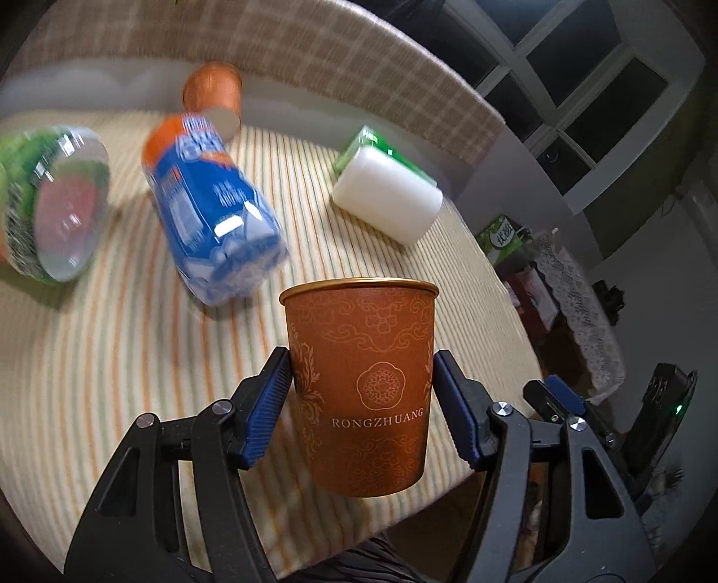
The distance from the camera to the spot at (292, 133) is 13.8 inches.
Between the spot at (565, 111) and the spot at (241, 184), the one that lies farther from the camera is the spot at (565, 111).
In the depth comparison of the spot at (312, 375) and the spot at (162, 216), the closer one is the spot at (312, 375).
Seen from the camera, of the spot at (353, 469) and the spot at (462, 141) the further one is the spot at (462, 141).
The distance from the spot at (162, 216) to the spot at (241, 184) is 2.2 inches.
The segment joining the spot at (312, 375) and the spot at (462, 141) has a length of 20.1 inches.
